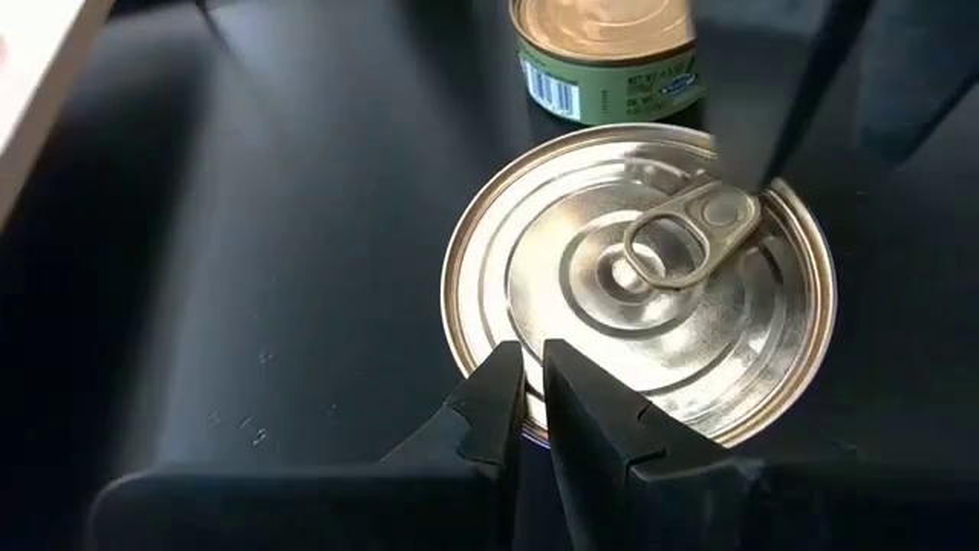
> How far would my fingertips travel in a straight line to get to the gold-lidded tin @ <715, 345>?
1.5 inches
